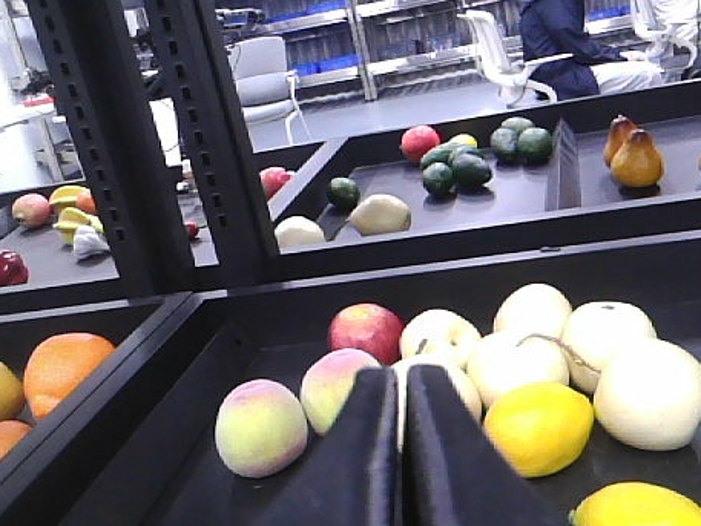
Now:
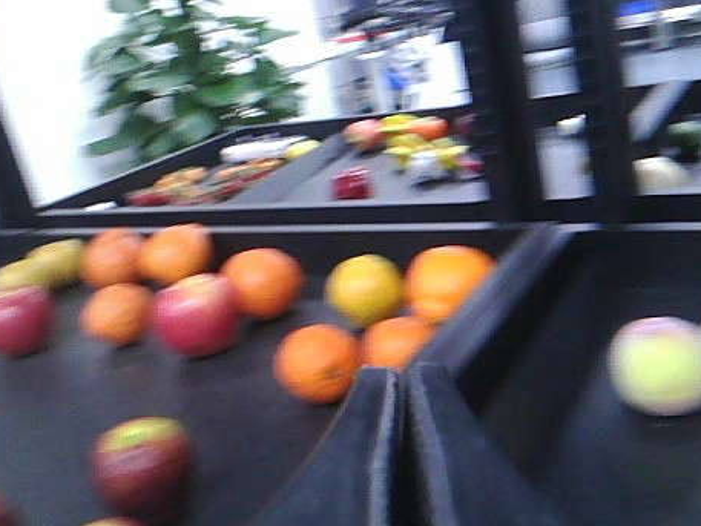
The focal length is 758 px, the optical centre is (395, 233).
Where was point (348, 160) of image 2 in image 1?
[13, 239]
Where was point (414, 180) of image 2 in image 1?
[79, 256]
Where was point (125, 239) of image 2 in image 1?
out of view
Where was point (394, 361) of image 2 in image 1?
out of view
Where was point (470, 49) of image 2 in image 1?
[77, 127]
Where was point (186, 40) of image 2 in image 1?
out of view
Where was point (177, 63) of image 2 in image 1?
out of view
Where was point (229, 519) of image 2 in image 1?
out of view
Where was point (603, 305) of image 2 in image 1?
[234, 370]
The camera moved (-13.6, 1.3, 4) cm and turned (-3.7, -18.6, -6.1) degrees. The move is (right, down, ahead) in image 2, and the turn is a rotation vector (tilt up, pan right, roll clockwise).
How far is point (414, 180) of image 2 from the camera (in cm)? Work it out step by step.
In image 1: (79, 256)
Lens distortion: small
With the camera's turn undone = (79, 256) rotated by (3.7, 18.6, 6.1) degrees = (343, 188)
Shift in x = 343 - 414 = -71 px
Pixels from centre = 343 - 395 = -52 px
Depth = (focal length * move right - pixels from centre * move ahead) / shift = (758 * (-13.6) - (-52) * 4) / (-71) = (-10308.8 - (-208)) / (-71) = -10100.8 / (-71) = 142.3 cm
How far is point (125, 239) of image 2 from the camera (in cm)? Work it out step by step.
In image 1: out of view, so can't triangulate
Depth by eye ≈ 117.6 cm
